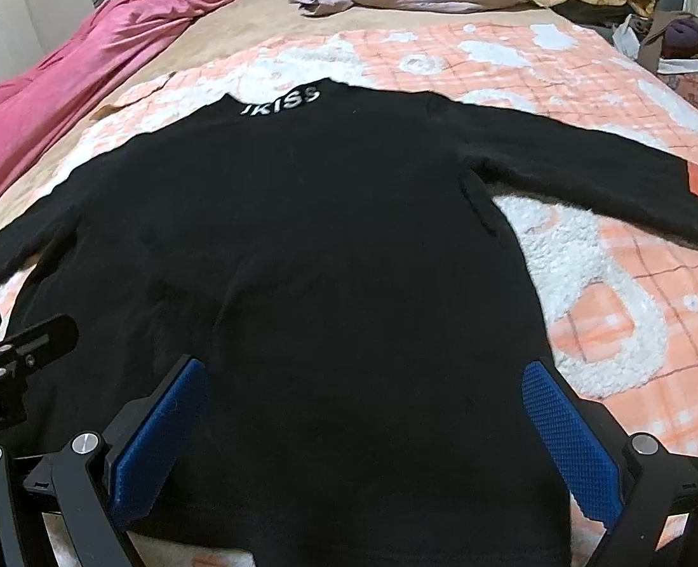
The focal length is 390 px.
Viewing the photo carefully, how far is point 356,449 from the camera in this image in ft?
0.57

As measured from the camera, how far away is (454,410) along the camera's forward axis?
0.18 m

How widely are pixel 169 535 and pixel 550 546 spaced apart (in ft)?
0.60

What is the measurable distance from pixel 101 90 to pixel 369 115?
0.74 m

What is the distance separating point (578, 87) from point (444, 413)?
0.44 metres

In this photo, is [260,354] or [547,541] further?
[260,354]

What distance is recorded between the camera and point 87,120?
0.62 meters

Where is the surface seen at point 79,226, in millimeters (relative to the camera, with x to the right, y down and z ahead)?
(-267, -50, 314)

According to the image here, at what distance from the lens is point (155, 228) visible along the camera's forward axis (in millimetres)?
301

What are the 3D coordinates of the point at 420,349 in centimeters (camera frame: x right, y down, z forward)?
(3.7, 3.5, 19.9)

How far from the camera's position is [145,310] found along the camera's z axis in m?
0.23

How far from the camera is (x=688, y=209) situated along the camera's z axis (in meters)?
0.22

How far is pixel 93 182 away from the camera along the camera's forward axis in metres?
0.37

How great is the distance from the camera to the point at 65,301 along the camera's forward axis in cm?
25.3

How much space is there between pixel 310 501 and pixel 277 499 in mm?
16

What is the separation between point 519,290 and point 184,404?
7.17 inches

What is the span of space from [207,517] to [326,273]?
15.7cm

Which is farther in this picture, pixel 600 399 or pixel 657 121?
pixel 657 121

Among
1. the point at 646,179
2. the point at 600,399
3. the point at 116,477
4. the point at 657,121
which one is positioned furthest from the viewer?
the point at 657,121

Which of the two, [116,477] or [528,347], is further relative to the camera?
[528,347]

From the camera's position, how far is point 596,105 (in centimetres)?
35.0

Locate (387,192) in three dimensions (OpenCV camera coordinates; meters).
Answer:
(0.029, -0.068, 0.282)

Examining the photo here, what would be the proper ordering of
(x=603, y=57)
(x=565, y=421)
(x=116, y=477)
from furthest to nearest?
1. (x=603, y=57)
2. (x=565, y=421)
3. (x=116, y=477)
